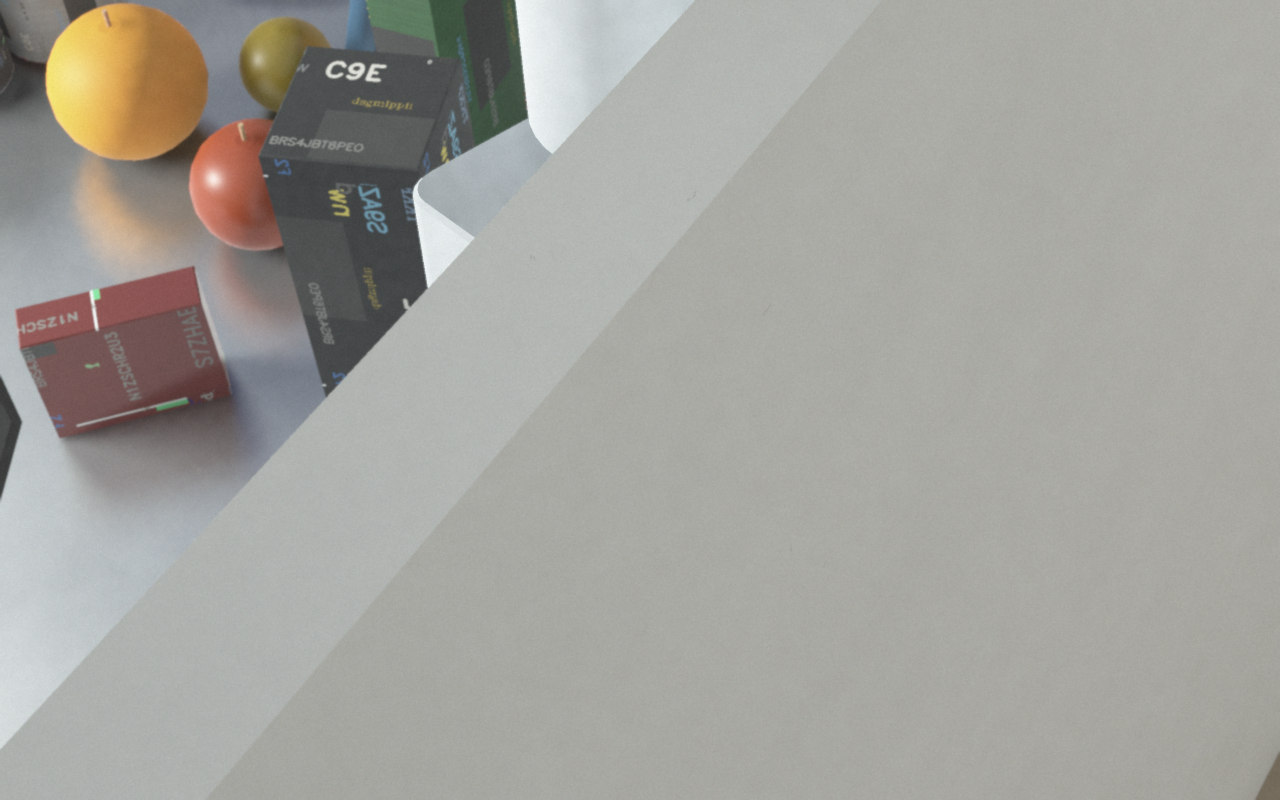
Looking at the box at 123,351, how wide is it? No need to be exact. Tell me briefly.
Close to 0.09 m.

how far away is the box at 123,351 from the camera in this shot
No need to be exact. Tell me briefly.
It's about 0.96 m away.

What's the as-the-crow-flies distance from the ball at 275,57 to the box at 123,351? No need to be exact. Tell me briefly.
I get 0.21 m.

